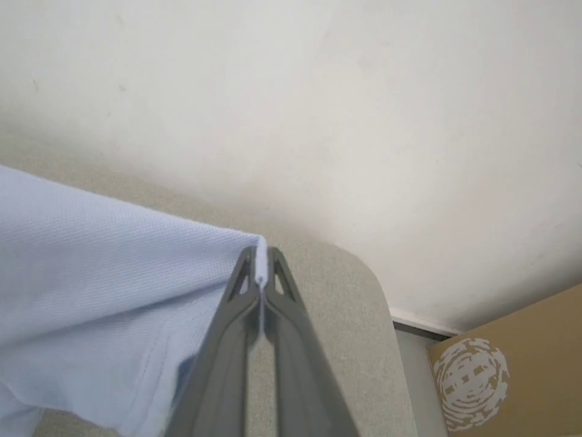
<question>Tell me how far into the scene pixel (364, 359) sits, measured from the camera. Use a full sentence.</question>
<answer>Looking through the camera, pixel (364, 359) is about 0.361 m away.</answer>
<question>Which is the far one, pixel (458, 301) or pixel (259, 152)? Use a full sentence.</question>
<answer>Between pixel (458, 301) and pixel (259, 152), the more distant from the lens is pixel (458, 301).</answer>
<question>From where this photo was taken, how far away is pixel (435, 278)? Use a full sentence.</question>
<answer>In camera coordinates, pixel (435, 278) has a depth of 0.735 m.</answer>
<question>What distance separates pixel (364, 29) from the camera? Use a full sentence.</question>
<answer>The distance from the camera to pixel (364, 29) is 0.351 m.</answer>
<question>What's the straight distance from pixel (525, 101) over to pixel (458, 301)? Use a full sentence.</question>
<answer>Taking depth into account, pixel (525, 101) and pixel (458, 301) are 0.562 m apart.</answer>
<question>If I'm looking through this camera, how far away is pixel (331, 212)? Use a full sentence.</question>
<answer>Pixel (331, 212) is at a depth of 0.584 m.</answer>
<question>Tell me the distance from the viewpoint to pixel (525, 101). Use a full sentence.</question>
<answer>The distance between the lens and pixel (525, 101) is 0.412 m.</answer>
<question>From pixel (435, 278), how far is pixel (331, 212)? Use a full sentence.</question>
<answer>A string stretched from pixel (435, 278) to pixel (331, 212) would measure 0.340 m.</answer>
